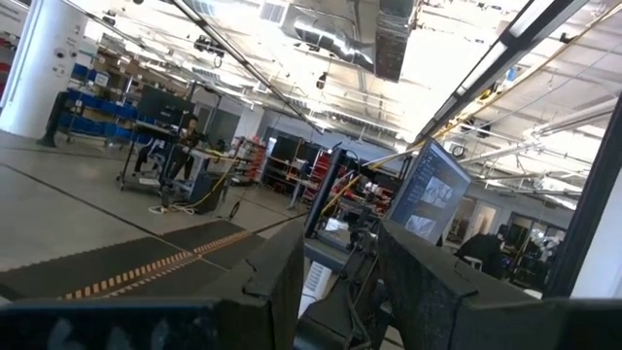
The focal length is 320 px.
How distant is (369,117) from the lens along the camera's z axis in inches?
236.93

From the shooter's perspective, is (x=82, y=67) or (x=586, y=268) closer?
(x=586, y=268)

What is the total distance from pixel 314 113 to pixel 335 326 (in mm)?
5890

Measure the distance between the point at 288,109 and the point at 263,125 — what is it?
23.55 inches

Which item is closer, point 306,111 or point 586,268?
point 586,268

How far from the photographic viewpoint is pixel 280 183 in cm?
642.0

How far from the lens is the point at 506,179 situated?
18.559ft

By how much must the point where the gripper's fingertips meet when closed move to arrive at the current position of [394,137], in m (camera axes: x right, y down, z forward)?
(1.508, -0.807, 5.858)

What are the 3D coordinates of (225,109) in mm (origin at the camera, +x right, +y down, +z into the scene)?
(-1743, -1382, 6229)

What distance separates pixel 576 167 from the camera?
5.249m

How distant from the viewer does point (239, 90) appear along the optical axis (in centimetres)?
612.3

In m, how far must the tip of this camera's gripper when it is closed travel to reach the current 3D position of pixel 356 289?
0.369

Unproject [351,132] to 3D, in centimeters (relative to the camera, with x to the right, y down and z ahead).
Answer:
(72.2, -89.7, 609.7)

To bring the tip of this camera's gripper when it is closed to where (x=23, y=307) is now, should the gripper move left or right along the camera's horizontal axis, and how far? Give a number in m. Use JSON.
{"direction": "left", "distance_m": 0.043}

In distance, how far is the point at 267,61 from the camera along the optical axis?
5.954 m

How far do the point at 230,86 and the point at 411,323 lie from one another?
651.8 cm

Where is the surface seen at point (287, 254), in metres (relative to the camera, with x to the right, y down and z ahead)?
(-0.007, 0.018, 0.077)

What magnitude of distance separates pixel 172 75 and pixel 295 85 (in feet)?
7.822

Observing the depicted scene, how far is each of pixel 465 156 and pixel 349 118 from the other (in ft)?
7.334

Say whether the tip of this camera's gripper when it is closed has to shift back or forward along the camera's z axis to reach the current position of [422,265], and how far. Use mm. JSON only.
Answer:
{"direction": "back", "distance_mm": 38}

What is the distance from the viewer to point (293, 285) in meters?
0.079

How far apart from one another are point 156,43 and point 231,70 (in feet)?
4.855

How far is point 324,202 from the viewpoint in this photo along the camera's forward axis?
160.1cm

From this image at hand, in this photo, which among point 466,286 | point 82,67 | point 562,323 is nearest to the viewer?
point 562,323

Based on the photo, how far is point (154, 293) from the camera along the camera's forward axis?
8.560 feet

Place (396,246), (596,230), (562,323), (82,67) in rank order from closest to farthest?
(562,323)
(396,246)
(596,230)
(82,67)
